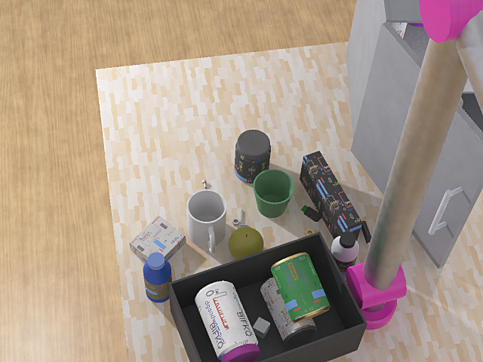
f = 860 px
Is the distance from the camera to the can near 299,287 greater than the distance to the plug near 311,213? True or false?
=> false
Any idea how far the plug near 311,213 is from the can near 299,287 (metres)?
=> ~0.28 meters
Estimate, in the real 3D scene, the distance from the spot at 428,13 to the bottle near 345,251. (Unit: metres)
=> ~0.69 meters
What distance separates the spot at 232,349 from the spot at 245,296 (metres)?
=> ~0.20 meters
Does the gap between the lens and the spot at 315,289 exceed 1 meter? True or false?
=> true
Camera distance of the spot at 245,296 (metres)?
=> ~1.66 meters
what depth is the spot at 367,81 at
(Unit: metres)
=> ~1.72 meters
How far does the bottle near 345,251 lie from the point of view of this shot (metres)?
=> ~1.62 meters
